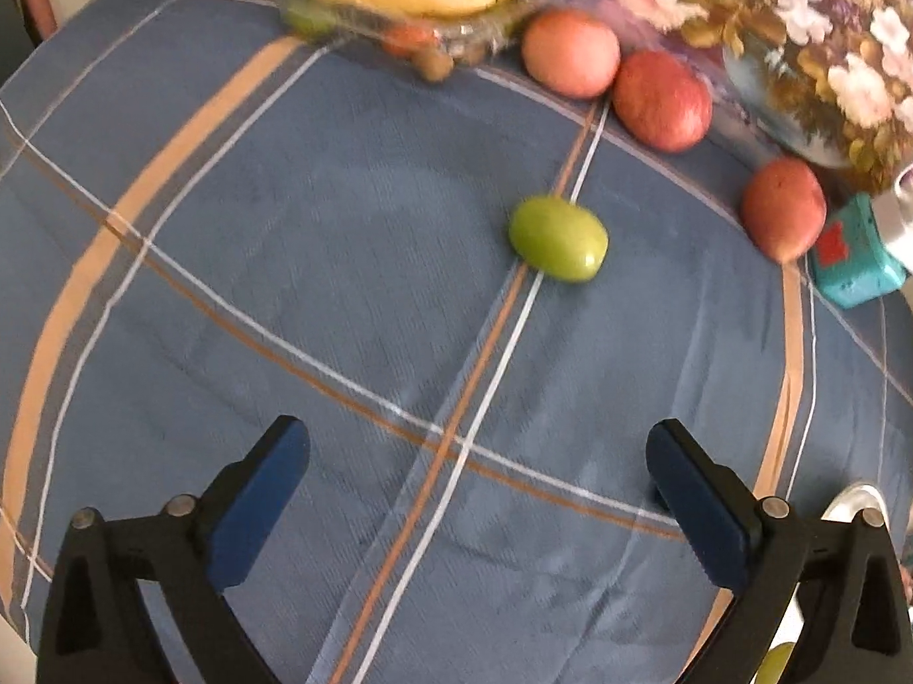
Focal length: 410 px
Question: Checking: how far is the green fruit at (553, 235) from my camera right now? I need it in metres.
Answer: Roughly 0.188 m.

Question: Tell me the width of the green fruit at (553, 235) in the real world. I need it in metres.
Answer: Roughly 0.050 m.

